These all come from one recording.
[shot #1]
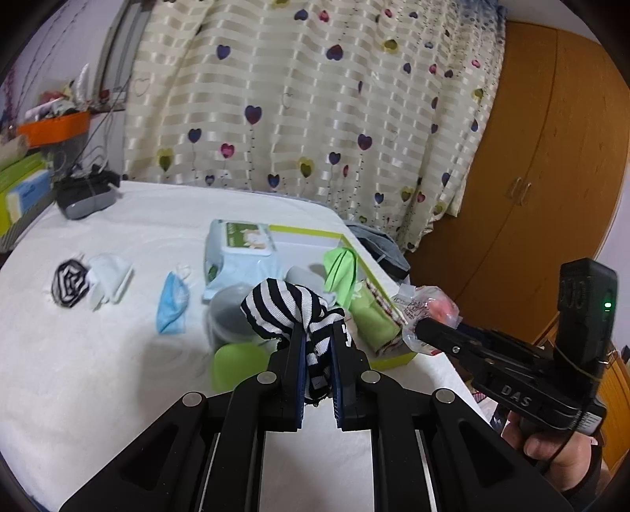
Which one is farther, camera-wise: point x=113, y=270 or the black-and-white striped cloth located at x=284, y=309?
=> point x=113, y=270
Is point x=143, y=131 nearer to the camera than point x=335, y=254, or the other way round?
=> point x=335, y=254
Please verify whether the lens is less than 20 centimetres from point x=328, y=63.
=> no
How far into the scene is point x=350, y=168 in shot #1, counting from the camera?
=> about 88.3 centimetres
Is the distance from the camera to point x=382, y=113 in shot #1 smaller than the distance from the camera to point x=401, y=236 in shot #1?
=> yes
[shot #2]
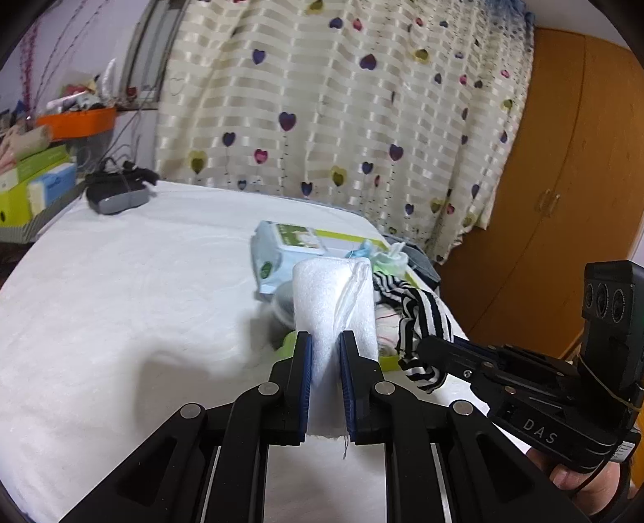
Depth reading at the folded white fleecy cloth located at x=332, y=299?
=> about 13.0 centimetres
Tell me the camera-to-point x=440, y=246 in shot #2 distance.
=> about 109.5 centimetres
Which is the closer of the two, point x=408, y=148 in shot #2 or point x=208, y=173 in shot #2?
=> point x=208, y=173 in shot #2
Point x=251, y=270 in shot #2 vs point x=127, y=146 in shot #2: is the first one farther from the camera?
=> no
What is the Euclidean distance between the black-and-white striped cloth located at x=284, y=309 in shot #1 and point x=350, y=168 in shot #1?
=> about 87.7 centimetres
